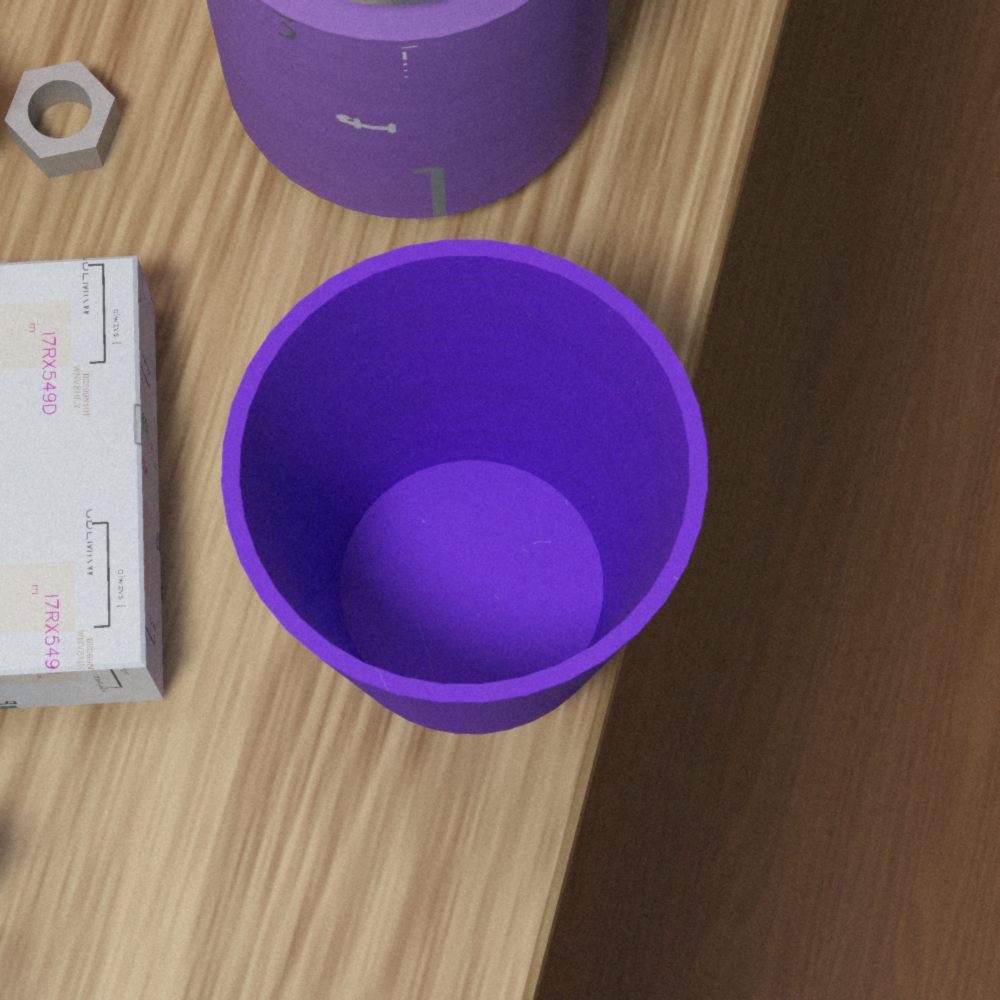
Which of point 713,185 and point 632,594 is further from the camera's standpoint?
point 713,185

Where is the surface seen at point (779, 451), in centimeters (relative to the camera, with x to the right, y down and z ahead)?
(12.6, -2.2, 125.5)

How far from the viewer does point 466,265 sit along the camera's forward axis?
0.471 meters

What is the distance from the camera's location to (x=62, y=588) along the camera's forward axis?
0.505 metres

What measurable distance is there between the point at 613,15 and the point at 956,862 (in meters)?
0.702

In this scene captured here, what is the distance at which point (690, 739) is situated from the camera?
3.991 feet

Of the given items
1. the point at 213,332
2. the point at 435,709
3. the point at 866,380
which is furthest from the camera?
the point at 866,380

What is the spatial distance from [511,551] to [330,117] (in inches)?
3.51

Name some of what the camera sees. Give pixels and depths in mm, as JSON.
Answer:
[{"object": "cup", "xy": [465, 478], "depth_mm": 535}]

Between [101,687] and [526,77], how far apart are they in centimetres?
13.7

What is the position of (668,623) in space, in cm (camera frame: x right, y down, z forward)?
(7.5, 5.5, 123.2)

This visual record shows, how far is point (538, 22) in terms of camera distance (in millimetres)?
488

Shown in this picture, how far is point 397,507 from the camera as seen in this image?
0.534 m

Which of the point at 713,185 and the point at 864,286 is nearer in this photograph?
the point at 713,185

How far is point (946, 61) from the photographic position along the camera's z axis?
51.64 inches

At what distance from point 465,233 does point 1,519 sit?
0.111 metres

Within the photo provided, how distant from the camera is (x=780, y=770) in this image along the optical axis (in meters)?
1.212

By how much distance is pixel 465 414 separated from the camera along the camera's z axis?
520mm
